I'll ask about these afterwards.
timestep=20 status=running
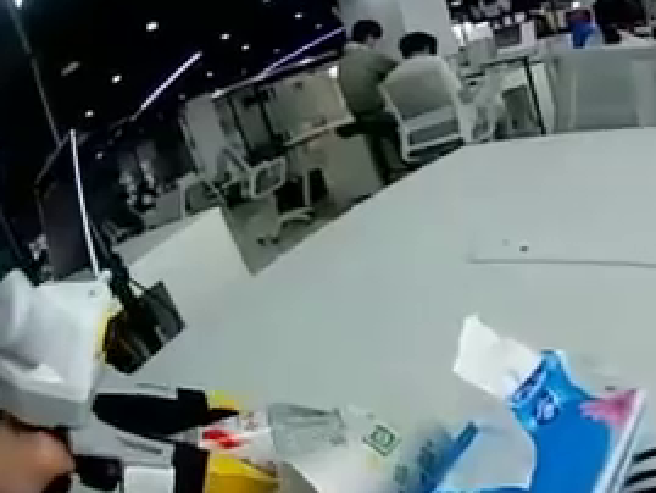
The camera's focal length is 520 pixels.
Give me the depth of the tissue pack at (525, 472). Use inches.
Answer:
7.0 in
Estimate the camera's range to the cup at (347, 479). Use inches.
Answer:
9.6 in
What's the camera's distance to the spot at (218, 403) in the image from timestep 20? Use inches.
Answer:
14.2 in
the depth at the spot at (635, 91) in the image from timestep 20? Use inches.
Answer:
39.7 in
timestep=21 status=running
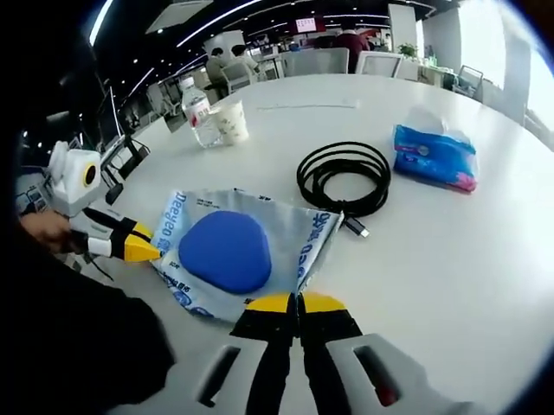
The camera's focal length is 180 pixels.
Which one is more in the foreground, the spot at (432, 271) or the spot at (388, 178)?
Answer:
the spot at (432, 271)
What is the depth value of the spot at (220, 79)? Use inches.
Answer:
103.5 in
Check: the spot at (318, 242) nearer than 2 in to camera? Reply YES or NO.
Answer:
NO
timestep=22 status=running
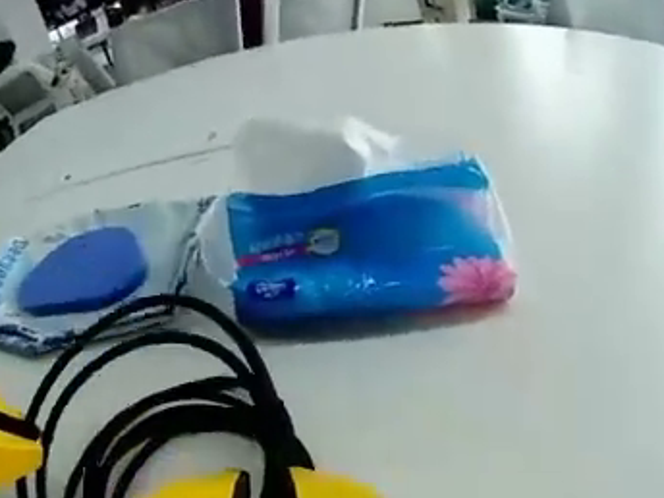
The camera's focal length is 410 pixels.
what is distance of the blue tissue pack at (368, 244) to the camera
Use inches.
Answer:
7.9 in
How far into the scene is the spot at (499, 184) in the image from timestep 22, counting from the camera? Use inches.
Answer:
11.0 in
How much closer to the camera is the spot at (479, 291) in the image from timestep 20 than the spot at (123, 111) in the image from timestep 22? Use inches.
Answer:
6.3 in
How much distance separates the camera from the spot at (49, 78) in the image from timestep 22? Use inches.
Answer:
96.4 in
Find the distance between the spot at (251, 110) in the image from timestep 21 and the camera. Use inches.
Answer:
20.5 in
